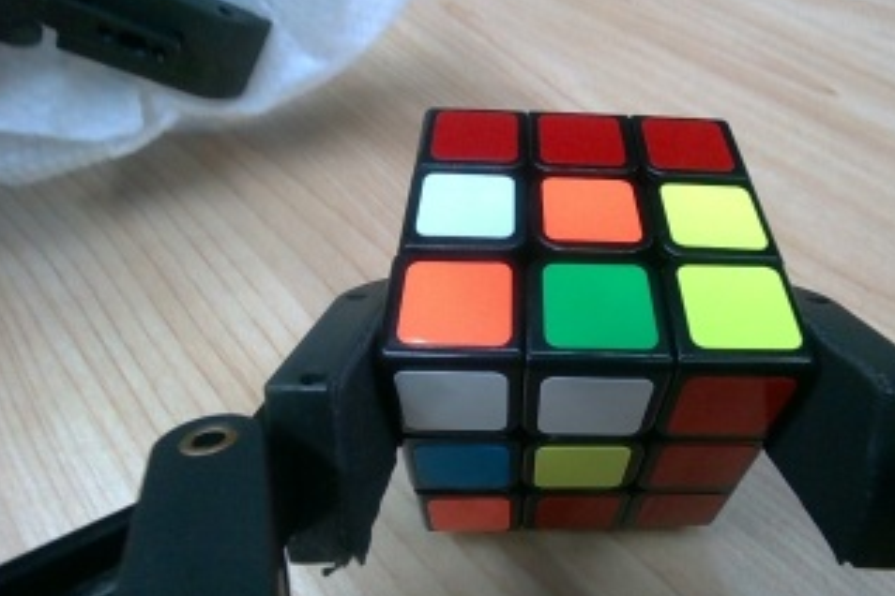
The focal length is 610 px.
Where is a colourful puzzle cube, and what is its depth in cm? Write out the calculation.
Pixel: (598, 358)
Edge pixels: (386, 320), (797, 320)
Apparent size = 797 - 386 = 411 px
Real size ≈ 4.9 cm
Depth = focal length · real size / apparent size = 610 · 4.9 / 411 = 7.3 cm
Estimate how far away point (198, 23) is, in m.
0.136
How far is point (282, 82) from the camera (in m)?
0.159
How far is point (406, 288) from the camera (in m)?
0.074
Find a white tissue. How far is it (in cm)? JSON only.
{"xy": [60, 113], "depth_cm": 13.9}
